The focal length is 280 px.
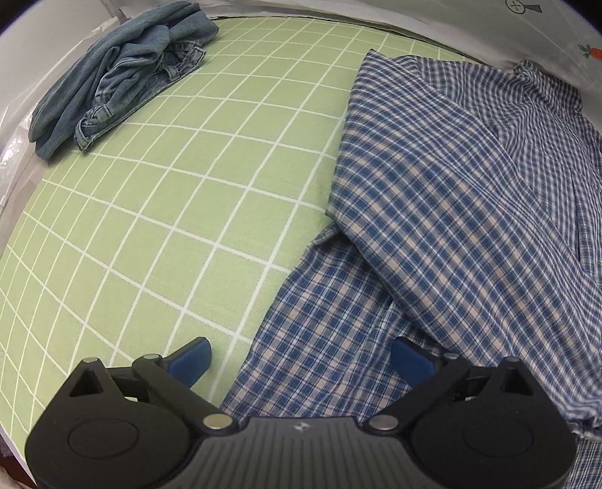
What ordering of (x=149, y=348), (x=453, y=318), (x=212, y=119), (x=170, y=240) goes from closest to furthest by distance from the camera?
(x=453, y=318), (x=149, y=348), (x=170, y=240), (x=212, y=119)

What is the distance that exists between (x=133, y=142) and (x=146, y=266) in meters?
0.148

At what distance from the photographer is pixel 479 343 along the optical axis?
136 mm

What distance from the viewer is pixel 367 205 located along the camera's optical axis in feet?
0.489

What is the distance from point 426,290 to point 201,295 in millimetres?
134

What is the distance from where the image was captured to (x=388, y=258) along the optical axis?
14.2cm

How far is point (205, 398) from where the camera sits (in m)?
0.150

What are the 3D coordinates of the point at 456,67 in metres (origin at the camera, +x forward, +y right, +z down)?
(0.217, 0.177, -0.233)

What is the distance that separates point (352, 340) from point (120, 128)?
31.8 cm

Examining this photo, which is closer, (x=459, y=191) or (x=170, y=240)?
(x=459, y=191)

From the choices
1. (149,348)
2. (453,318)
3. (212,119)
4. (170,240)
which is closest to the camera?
(453,318)

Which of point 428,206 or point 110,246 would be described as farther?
point 110,246

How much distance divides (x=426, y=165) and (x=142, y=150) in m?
0.245

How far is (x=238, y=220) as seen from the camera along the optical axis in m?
0.187

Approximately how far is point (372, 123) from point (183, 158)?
155mm

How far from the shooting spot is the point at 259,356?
0.149 meters

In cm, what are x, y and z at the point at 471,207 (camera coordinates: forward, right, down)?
(14.5, 10.4, -4.0)

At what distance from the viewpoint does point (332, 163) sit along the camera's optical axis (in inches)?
7.85

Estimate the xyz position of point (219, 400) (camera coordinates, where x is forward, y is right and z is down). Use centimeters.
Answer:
(15.0, -4.8, 7.6)

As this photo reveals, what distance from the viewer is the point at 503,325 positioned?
143 mm

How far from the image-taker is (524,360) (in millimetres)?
138

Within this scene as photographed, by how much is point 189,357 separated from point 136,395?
1.44 inches

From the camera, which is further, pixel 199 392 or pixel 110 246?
pixel 110 246
